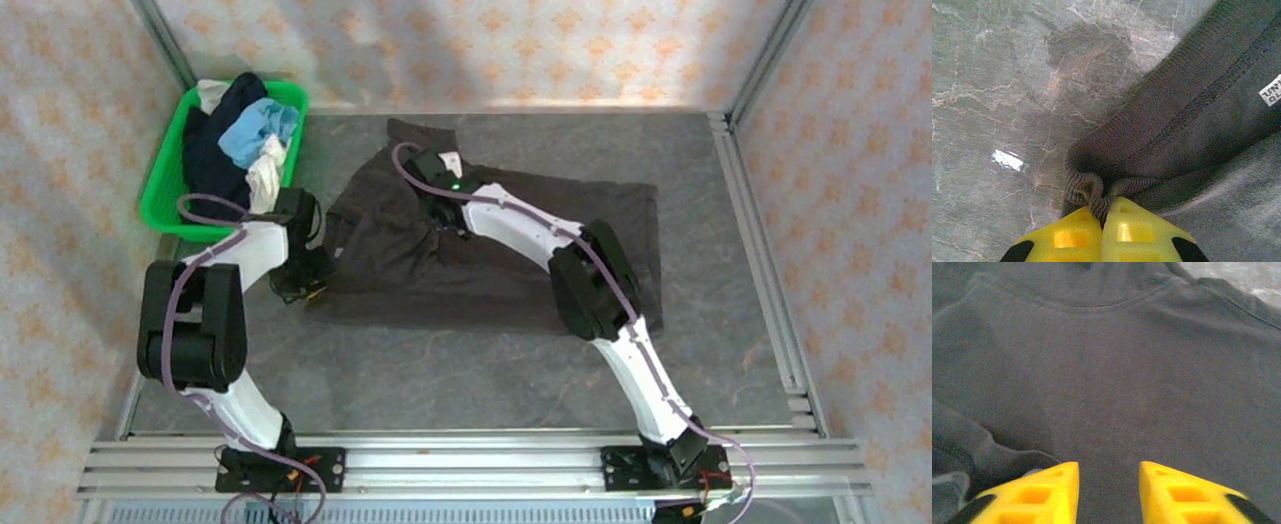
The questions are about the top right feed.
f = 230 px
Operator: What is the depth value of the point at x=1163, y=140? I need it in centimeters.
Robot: 8.7 cm.
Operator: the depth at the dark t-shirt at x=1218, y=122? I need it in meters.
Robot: 0.087 m.
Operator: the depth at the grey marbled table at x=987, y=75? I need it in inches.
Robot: 3.1 in.
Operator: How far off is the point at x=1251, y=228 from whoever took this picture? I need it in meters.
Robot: 0.100 m.
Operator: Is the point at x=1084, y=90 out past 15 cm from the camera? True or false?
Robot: False.
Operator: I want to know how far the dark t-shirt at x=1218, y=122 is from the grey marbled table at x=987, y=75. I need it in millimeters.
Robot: 87 mm.
